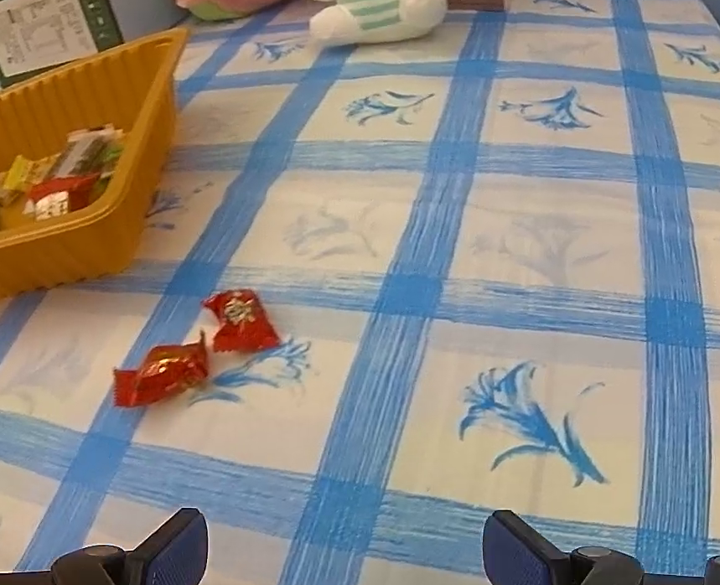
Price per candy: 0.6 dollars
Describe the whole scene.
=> Two red-wrapped candies lie on a white tablecloth with blue stripes and flower prints, with the tips of a gripper visible at the bottom edge. A yellow plastic basket on the left holds more small wrapped items. Behind it are part of a green-and-white box and a soft-looking white object with green stripes.
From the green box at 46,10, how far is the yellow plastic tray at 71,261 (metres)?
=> The distance of the green box at 46,10 from the yellow plastic tray at 71,261 is about 0.395 m.
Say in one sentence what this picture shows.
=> A gripper is held over a blue-and-white floral tablecloth with two red-wrapped candies and a yellow basket of small wrapped items on it.
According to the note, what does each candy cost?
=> 0.6 dollars
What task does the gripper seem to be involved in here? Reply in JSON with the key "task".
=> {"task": "picking up wrapped candies from the table and putting them in the basket"}
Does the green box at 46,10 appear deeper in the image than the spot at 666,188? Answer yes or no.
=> yes
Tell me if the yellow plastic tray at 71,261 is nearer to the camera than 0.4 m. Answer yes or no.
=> yes
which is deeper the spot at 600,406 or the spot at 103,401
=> Comparing how far the spot at 600,406 and the spot at 103,401 are from the camera, the farther is the spot at 103,401.
